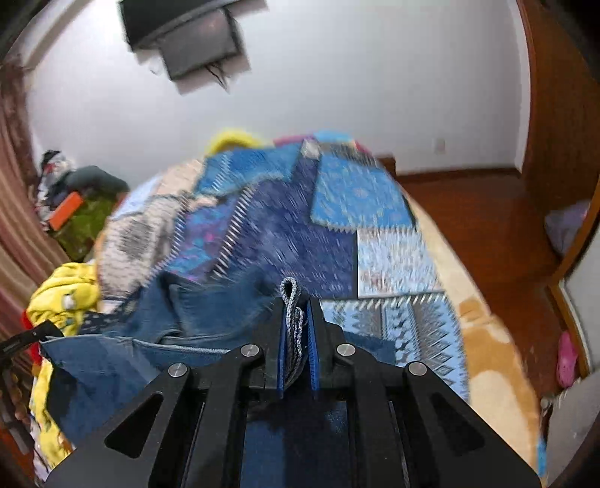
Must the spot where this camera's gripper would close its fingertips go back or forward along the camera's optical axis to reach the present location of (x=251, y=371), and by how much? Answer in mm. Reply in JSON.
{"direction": "back", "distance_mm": 60}

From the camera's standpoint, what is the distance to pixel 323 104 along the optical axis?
1.085 m

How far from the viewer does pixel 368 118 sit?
3.729 ft

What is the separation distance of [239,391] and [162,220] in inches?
20.61

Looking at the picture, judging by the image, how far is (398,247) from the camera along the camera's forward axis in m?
0.359

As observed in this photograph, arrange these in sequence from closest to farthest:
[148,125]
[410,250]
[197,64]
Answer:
[410,250] → [197,64] → [148,125]

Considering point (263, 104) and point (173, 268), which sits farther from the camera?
point (263, 104)

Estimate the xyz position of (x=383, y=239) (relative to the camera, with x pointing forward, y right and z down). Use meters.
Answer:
(0.380, 0.159, -0.017)

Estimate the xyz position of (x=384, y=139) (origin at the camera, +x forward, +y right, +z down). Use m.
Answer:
(1.220, 0.566, -0.671)

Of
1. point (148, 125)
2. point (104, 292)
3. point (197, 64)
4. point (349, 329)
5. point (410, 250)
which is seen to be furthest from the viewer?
point (148, 125)

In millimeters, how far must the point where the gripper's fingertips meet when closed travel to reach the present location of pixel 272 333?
44

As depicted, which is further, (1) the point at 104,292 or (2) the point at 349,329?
(1) the point at 104,292

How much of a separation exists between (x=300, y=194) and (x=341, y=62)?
39.86 inches

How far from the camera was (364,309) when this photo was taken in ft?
0.896

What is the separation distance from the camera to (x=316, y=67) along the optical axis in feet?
3.056

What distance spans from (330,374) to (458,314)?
24.4cm

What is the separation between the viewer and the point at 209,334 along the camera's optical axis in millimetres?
217

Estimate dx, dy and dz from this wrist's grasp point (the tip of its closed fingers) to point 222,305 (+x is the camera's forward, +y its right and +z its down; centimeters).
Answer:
(11.9, -8.0, 2.7)

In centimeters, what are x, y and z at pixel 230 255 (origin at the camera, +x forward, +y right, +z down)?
(36.3, -10.0, 1.0)

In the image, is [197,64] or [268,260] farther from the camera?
[197,64]

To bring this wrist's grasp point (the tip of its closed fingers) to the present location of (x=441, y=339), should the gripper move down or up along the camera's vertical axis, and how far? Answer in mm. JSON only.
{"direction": "down", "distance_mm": 64}

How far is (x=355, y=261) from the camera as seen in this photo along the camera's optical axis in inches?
14.08

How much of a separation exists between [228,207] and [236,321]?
27.0 centimetres

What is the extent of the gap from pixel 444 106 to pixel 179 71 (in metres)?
1.553

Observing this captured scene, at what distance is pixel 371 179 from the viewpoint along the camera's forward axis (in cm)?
50.6

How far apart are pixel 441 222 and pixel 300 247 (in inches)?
40.93

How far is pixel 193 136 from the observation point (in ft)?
3.871
